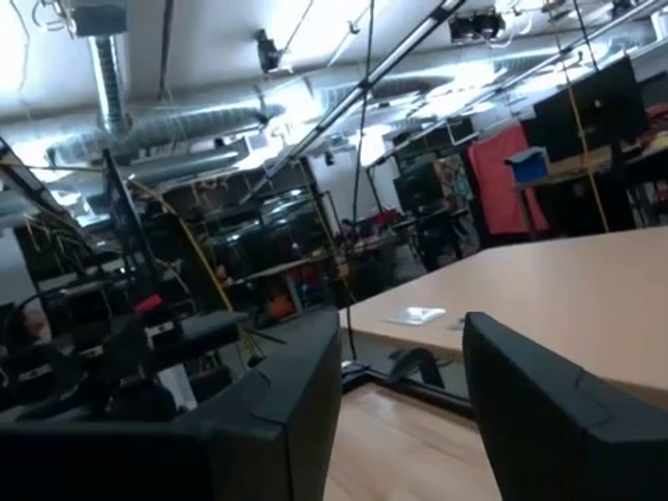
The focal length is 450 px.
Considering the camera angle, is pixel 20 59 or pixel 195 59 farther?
pixel 195 59

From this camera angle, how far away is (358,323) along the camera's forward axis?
113.0cm

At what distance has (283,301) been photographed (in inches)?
204.44

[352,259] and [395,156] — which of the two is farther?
[395,156]

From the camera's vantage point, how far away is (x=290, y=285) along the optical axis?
5227 mm

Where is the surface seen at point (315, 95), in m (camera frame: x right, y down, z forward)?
(-0.196, -1.676, 4.945)

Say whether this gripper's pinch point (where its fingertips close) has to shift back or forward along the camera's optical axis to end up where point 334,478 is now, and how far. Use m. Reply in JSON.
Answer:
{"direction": "forward", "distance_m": 0.432}

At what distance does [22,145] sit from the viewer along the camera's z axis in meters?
3.92

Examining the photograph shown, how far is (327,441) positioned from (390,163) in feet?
17.83

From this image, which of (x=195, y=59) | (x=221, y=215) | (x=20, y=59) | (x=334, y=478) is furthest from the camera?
(x=221, y=215)

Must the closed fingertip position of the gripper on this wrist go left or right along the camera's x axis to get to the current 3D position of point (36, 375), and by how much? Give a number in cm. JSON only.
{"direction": "left", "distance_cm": 34.5}

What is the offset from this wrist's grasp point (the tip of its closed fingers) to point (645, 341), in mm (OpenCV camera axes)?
(359, 91, 418)

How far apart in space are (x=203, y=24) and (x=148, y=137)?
1318 millimetres

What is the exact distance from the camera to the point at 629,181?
2337 millimetres

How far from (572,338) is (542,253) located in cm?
62.2

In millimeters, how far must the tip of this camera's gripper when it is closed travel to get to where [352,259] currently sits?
4149

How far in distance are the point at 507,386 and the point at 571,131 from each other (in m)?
2.91

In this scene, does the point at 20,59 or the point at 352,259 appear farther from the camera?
the point at 352,259

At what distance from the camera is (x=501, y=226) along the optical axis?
4005 millimetres

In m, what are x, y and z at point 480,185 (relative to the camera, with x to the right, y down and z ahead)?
(1.368, -0.602, 4.173)

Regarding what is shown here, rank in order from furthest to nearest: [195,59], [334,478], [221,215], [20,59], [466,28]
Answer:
[221,215] > [466,28] > [195,59] > [20,59] > [334,478]

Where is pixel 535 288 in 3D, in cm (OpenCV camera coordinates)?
(40.7, 7.7, 89.9)

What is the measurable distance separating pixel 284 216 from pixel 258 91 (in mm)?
1446

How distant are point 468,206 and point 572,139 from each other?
169.2 centimetres

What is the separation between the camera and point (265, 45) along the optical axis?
3.97 m

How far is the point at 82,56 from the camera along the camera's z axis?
344.7 cm

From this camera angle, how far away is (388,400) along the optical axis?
2.300 feet
